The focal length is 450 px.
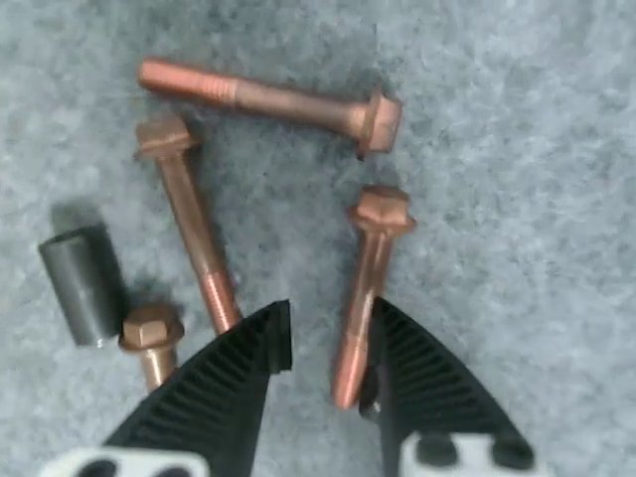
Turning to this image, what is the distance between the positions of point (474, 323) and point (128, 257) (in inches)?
4.61

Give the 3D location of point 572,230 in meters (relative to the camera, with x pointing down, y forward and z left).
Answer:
(-0.003, 0.139, -0.079)

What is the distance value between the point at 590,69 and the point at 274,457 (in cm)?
16.4

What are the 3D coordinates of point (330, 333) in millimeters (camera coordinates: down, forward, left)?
(32, 153, -5)

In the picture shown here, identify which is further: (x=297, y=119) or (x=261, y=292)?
(x=261, y=292)

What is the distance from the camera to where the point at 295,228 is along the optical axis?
144 millimetres

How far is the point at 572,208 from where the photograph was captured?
0.137m

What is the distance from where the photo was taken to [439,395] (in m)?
0.081

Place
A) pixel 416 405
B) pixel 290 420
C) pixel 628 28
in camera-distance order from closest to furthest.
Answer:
pixel 416 405
pixel 628 28
pixel 290 420

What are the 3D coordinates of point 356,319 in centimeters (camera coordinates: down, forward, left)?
(2.5, 14.0, -1.2)

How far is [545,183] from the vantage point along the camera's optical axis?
0.445 feet

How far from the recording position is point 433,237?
14.2 centimetres

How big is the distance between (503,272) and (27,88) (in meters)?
0.160

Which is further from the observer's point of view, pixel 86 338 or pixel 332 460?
pixel 332 460

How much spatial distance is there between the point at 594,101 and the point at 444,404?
102 mm

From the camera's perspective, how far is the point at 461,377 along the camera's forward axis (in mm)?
85

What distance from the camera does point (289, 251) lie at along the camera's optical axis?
0.146 m

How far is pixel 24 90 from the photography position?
139 millimetres

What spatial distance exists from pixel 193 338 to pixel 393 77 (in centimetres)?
10.8

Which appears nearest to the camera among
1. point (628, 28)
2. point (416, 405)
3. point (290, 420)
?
point (416, 405)

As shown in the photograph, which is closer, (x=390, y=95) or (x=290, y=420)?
(x=390, y=95)

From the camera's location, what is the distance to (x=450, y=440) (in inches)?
2.78

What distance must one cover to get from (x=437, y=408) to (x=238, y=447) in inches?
1.50
